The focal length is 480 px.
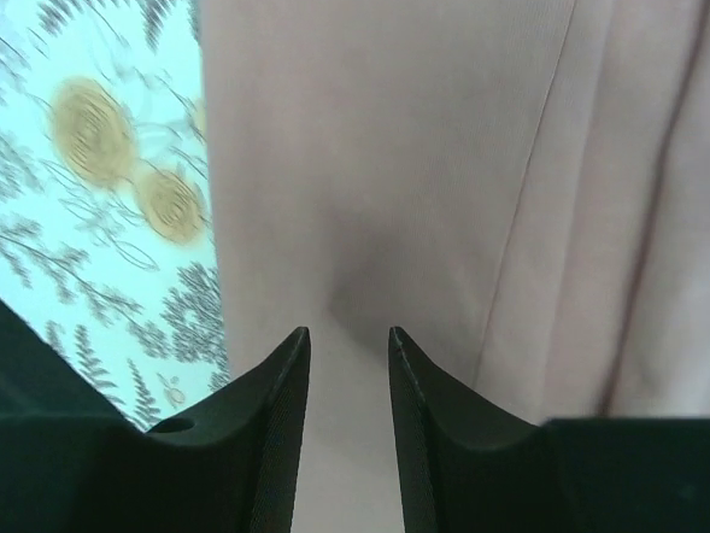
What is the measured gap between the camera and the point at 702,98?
10.8cm

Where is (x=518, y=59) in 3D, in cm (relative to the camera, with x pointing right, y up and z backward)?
(4.2, 5.2, -12.1)

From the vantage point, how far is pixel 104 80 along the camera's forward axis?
6.64 inches

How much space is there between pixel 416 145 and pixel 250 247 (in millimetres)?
71

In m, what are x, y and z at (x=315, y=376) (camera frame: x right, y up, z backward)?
(-0.015, -0.042, -0.181)

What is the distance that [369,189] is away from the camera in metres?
0.150

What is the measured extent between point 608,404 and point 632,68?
9.5cm

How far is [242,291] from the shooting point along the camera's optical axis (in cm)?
18.1

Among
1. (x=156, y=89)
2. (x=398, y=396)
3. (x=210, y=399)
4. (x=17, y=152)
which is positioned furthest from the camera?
(x=17, y=152)

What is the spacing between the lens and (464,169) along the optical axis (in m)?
0.137

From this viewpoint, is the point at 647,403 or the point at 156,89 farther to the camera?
the point at 156,89

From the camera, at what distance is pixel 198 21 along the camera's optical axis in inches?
5.88

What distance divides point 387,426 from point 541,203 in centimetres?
9.9

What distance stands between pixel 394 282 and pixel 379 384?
42 mm

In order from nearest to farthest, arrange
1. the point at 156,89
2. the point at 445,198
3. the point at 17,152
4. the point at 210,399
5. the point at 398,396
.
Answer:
the point at 210,399 → the point at 398,396 → the point at 445,198 → the point at 156,89 → the point at 17,152

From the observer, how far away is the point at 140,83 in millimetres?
165

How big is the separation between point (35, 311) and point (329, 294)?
160mm

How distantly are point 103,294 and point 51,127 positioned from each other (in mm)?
72

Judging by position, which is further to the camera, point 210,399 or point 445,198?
point 445,198

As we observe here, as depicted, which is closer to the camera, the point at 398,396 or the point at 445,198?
the point at 398,396

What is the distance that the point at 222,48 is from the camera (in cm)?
15.0

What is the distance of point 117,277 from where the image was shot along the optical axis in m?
0.201

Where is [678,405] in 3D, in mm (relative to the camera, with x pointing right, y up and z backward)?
(91, -39, -132)
